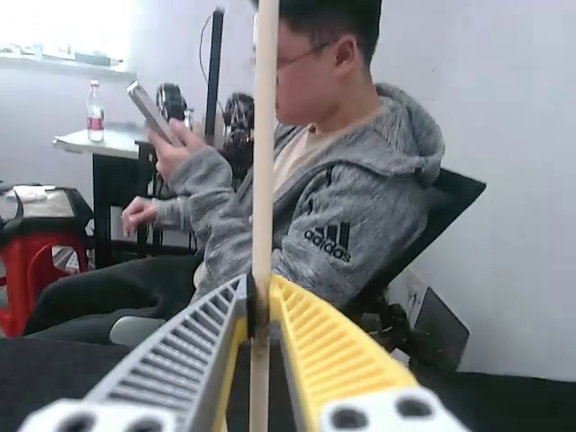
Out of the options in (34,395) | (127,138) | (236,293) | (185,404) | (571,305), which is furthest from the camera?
(127,138)

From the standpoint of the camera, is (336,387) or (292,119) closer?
(336,387)

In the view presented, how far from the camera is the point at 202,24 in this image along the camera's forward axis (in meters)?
1.766

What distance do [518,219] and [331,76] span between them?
817mm

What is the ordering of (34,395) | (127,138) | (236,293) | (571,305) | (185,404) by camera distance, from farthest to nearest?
1. (127,138)
2. (571,305)
3. (34,395)
4. (236,293)
5. (185,404)

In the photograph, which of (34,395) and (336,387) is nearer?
(336,387)

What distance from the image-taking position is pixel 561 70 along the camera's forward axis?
3.361 ft

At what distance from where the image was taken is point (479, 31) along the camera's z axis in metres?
1.354

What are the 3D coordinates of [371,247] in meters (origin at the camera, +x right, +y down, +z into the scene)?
(0.120, 0.047, 0.529)

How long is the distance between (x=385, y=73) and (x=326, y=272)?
160.3 centimetres

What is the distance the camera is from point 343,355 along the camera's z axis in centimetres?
9.2

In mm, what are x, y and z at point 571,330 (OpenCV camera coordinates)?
(655, 268, 913)

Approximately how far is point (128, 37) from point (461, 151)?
142.8 cm

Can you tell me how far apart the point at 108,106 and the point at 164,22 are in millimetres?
446

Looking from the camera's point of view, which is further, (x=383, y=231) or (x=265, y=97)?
(x=383, y=231)

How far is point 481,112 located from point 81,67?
162.8 cm

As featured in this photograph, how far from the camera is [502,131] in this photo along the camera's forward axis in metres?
1.197

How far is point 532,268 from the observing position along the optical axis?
40.72 inches

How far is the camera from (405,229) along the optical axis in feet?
1.780

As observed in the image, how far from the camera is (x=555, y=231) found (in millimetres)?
985

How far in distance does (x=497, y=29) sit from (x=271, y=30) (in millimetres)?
1418

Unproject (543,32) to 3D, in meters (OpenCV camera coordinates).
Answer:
(0.710, -0.477, 1.095)

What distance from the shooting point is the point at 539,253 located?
102.0 cm
